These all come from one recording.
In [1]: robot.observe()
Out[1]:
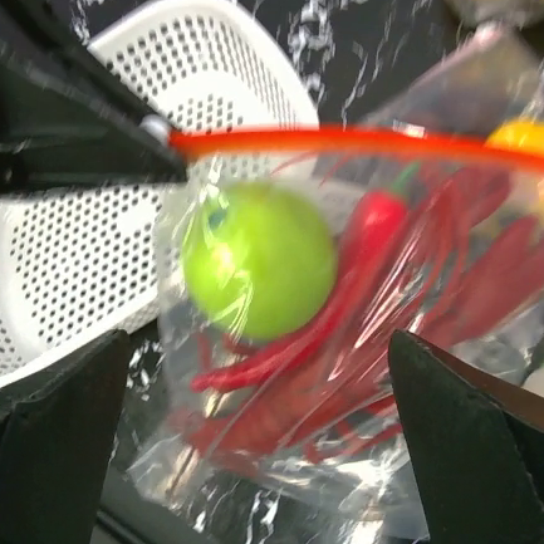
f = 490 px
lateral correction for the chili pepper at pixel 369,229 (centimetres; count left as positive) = -5.6
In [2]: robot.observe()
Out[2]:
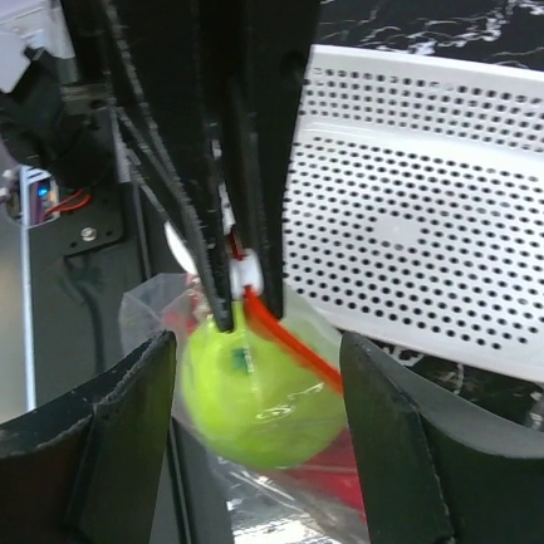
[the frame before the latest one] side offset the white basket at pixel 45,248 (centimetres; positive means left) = +21.1
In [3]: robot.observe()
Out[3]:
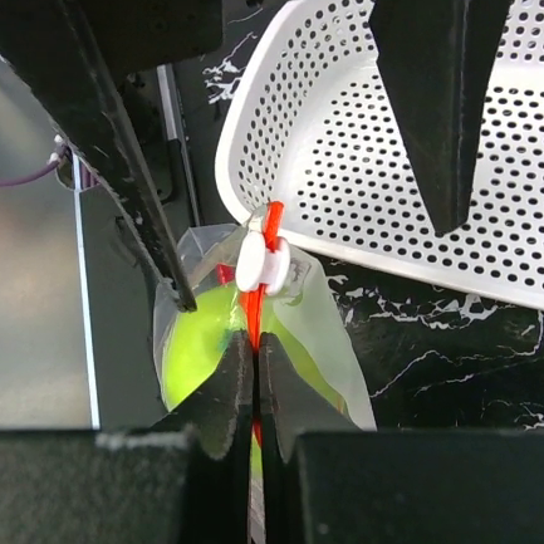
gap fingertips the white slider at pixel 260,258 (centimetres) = 3.5
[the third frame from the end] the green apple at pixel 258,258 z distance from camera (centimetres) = 21.8
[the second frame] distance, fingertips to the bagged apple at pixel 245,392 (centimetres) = 3.7
